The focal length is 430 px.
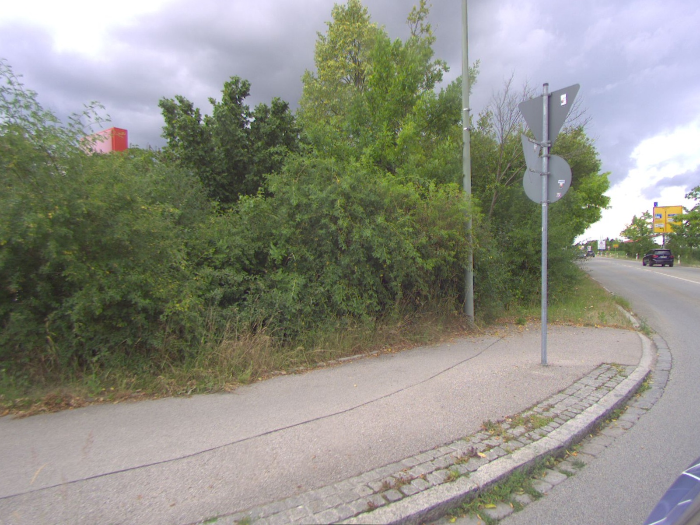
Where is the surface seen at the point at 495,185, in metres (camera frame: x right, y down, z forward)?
(3.99, -2.02, 11.88)

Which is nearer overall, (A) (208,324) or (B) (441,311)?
(A) (208,324)

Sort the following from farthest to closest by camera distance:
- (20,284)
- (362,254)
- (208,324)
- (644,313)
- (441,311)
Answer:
(644,313)
(441,311)
(362,254)
(208,324)
(20,284)

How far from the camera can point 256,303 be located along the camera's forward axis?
19.0ft

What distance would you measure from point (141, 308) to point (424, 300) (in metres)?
4.49

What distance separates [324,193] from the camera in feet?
20.7

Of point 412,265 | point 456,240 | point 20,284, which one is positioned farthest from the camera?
point 456,240

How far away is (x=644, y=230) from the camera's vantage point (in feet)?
226

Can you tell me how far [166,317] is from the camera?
4.51 metres

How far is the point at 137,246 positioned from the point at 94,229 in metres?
0.40

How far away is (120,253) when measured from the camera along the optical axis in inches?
176

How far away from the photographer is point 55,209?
3896 mm

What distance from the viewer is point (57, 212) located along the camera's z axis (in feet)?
12.6

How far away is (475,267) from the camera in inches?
335

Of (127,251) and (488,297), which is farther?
(488,297)

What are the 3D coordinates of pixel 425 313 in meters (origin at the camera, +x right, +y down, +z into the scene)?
(1.34, 0.88, 7.75)

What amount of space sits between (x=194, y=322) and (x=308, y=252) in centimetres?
192

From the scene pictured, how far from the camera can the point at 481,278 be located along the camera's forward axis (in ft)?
28.0

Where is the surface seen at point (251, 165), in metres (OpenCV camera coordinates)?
(-2.20, -2.09, 9.69)

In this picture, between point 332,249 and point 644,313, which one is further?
point 644,313

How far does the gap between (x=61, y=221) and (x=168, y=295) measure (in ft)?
4.03

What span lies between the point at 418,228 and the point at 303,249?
2191mm

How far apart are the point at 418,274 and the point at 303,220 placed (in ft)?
6.51
